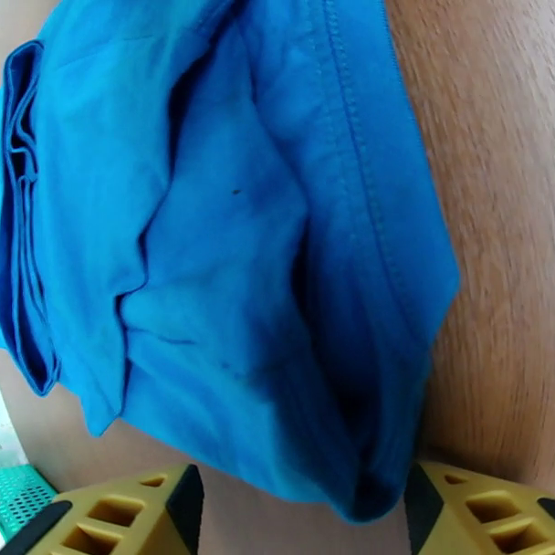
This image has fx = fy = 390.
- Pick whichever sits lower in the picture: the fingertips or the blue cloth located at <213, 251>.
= The fingertips
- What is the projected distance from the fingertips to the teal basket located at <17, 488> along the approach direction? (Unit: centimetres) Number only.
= 9.8
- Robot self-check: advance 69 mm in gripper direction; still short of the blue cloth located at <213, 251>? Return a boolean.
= False
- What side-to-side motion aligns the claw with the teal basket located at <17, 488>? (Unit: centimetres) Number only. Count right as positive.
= -34.8
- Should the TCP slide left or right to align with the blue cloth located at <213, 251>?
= left
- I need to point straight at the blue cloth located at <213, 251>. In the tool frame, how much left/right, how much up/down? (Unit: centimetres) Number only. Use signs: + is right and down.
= (-2.7, -4.8)
